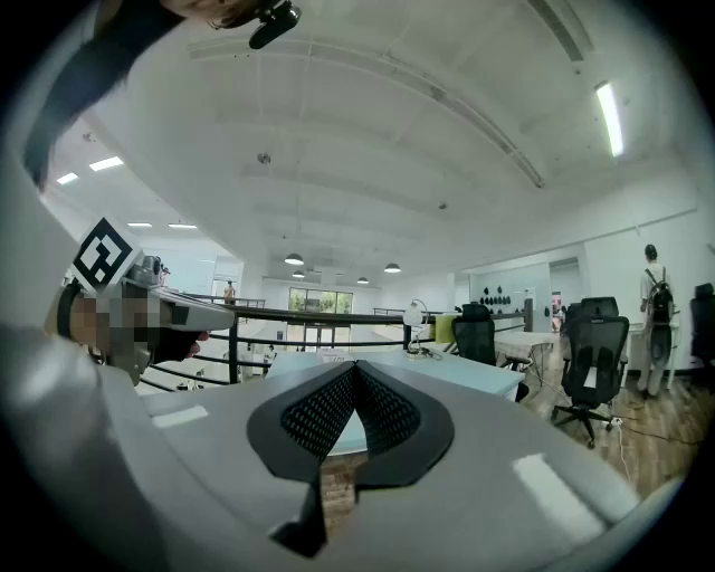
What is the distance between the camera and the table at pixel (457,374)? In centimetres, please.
Its depth is about 73.1 centimetres.
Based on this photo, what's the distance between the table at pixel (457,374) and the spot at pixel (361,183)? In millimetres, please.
They're about 3619 millimetres apart.
